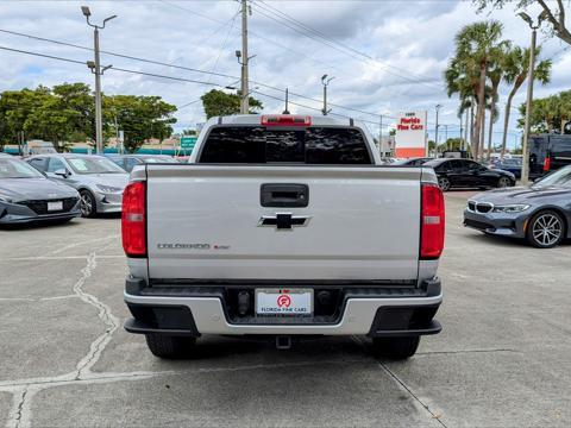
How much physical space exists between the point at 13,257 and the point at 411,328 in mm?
6932

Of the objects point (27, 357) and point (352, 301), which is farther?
point (27, 357)

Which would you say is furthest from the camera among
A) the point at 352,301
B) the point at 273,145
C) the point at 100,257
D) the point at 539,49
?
the point at 539,49

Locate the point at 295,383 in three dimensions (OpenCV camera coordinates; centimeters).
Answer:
(7, 114, 355)

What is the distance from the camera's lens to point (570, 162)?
21.6m

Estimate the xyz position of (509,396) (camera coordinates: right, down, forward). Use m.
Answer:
(1.43, 1.16, 3.33)

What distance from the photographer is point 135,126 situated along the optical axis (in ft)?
224

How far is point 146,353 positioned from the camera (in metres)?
4.09

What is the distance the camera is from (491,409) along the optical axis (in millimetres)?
3150

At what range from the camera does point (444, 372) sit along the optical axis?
3.70 m

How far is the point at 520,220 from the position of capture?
8.70 m

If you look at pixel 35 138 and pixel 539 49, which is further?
pixel 35 138

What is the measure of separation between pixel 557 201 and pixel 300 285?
7190mm

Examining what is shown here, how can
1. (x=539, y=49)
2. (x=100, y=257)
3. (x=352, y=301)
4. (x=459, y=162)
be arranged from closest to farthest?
1. (x=352, y=301)
2. (x=100, y=257)
3. (x=459, y=162)
4. (x=539, y=49)

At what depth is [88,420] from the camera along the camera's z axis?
3.05 m

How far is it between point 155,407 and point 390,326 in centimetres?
150

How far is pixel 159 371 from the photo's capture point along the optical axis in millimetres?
3743

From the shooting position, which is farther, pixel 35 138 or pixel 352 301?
pixel 35 138

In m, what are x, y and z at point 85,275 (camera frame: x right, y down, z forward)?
(-2.58, 0.79, 6.83)

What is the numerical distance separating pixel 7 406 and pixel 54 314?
1.96 meters

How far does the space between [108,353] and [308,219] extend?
2127 mm

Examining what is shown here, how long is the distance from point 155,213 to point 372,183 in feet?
4.11

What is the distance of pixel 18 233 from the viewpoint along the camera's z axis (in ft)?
34.4
